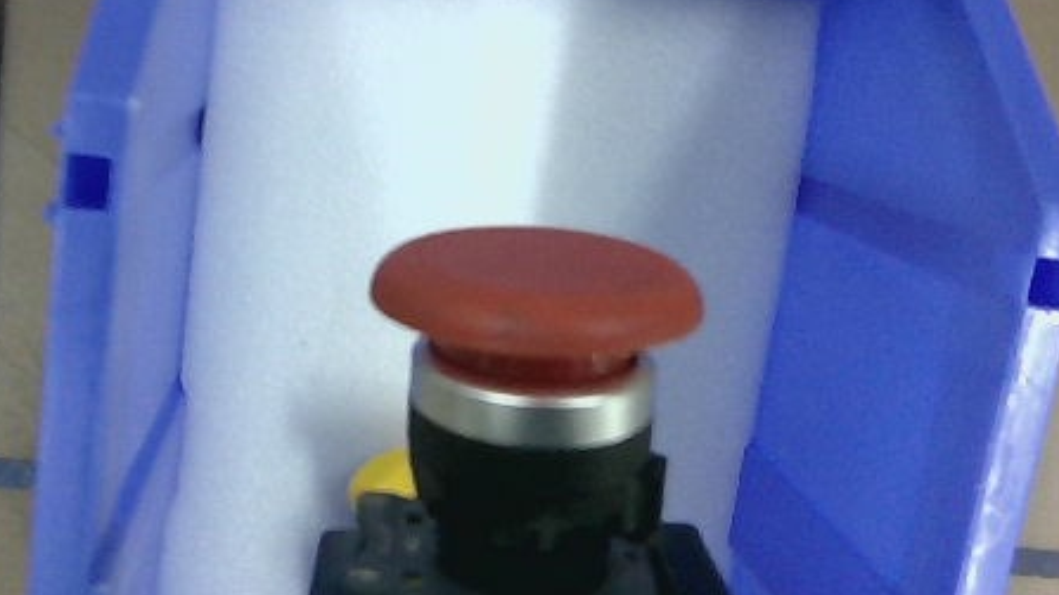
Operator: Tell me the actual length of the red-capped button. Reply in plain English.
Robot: Estimated 4.0 cm.
